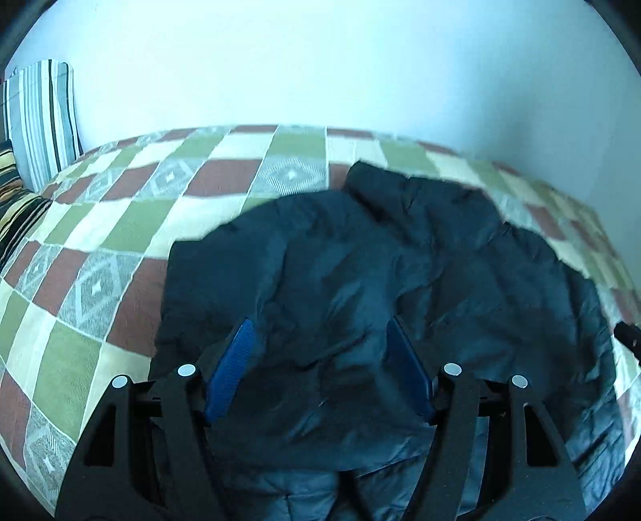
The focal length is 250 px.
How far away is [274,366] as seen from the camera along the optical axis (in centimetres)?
13.9

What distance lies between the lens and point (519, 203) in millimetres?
353

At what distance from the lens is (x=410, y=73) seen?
398mm

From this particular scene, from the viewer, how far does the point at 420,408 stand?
65mm

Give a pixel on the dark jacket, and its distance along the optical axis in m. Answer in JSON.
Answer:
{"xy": [361, 261], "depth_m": 0.199}

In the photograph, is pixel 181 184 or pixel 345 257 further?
pixel 181 184

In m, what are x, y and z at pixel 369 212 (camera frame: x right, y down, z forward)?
(0.051, -0.050, 0.248)

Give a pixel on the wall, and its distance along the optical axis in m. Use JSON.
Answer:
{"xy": [321, 60], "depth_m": 0.400}

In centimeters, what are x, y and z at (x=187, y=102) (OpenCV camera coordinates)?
(-33.0, -39.2, 45.7)

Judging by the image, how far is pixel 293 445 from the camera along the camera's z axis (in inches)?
4.19

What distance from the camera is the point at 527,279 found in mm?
193

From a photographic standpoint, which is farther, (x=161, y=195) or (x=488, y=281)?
(x=161, y=195)

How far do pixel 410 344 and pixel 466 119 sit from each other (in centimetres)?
60.3

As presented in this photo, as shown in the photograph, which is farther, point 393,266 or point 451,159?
point 451,159

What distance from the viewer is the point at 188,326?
143 mm

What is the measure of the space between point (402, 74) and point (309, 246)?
0.476m

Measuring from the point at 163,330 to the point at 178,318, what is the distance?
0.048 ft

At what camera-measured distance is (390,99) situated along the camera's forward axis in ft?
1.463

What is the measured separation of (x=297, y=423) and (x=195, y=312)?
0.097 meters

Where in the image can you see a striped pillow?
(44, 116)
